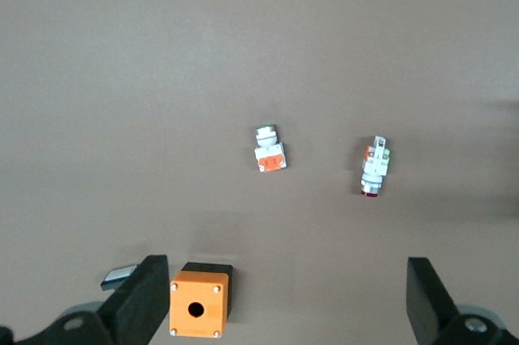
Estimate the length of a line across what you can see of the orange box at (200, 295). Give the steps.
Physical size ≈ 9.5 cm
Edge pixels: (198, 335), (202, 264)
Size in pixels = √((202 − 198)² + (335 − 264)²) = 71 px
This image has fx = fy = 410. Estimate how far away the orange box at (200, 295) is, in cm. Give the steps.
Depth = focal length × physical size ÷ size in pixels = 410 × 9.5 ÷ 71 = 54.9 cm
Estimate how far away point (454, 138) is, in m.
0.582
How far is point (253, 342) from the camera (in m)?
0.611
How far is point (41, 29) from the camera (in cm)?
57.1
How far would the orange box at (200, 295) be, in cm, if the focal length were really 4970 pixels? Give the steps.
Depth = focal length × physical size ÷ size in pixels = 4970 × 9.5 ÷ 71 = 665.0 cm
